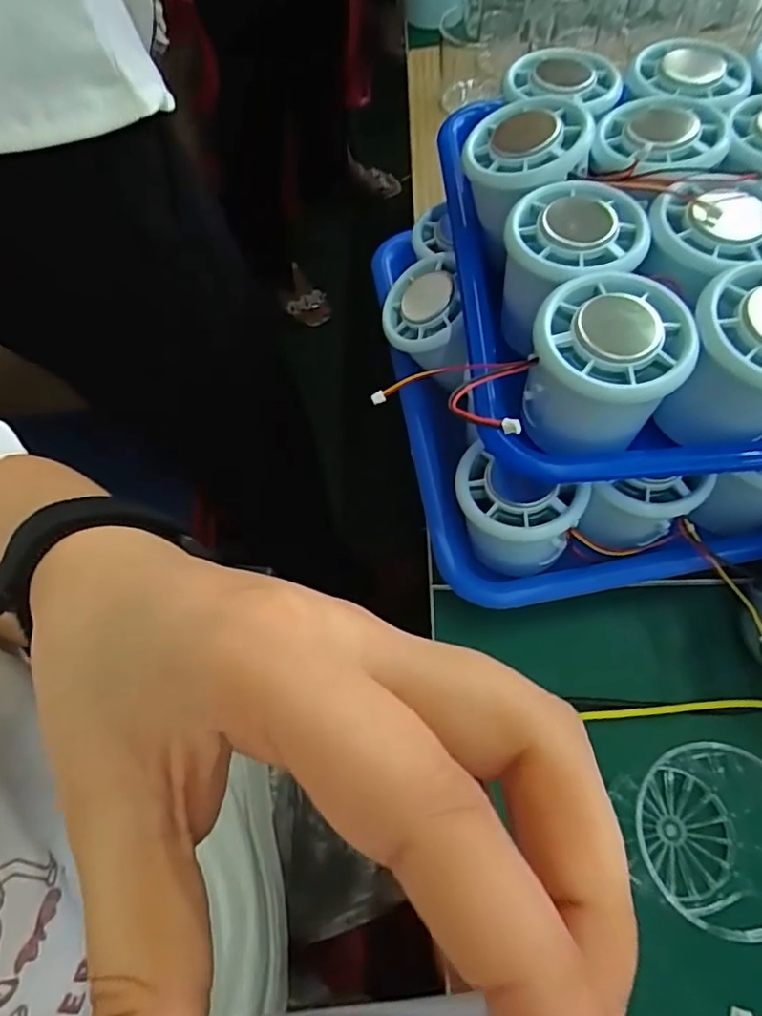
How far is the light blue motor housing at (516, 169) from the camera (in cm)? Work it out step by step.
Edge pixels: (590, 113), (481, 228)
True size ≈ 7.5 cm
Apparent size = √((590 - 481)² + (228 - 113)²) = 158 px
Focal length ≈ 600 px
Depth = focal length × true size / apparent size = 600 × 7.5 / 158 = 28.5 cm
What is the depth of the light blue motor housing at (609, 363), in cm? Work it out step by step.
Edge pixels: (609, 272), (609, 451)
True size ≈ 7.1 cm
Apparent size = 451 - 272 = 179 px
Depth = focal length × true size / apparent size = 600 × 7.1 / 179 = 23.8 cm
